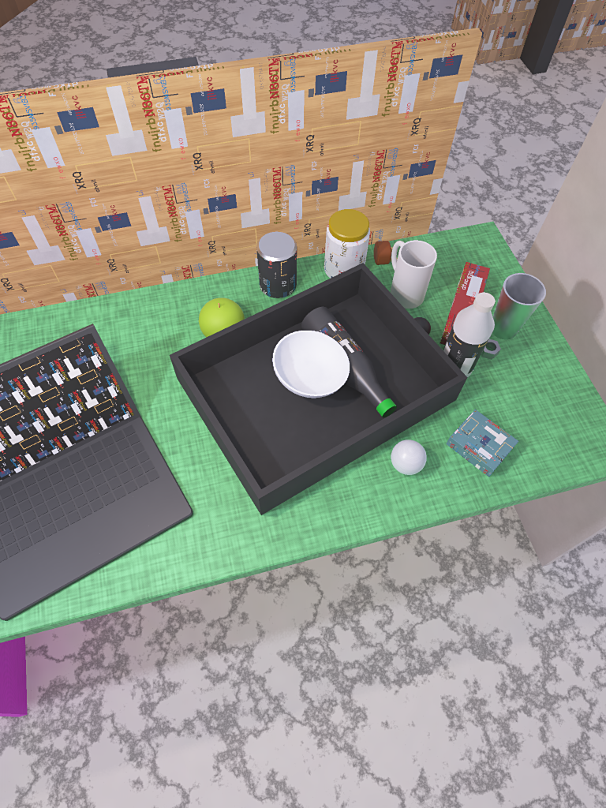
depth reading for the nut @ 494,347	105.2 cm
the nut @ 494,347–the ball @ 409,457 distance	31.3 cm
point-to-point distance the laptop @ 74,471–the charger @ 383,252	70.1 cm
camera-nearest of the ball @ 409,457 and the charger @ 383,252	The ball
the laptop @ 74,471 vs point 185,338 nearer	The laptop @ 74,471
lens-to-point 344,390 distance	100.6 cm
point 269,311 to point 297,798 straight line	117.9 cm
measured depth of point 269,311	100.1 cm
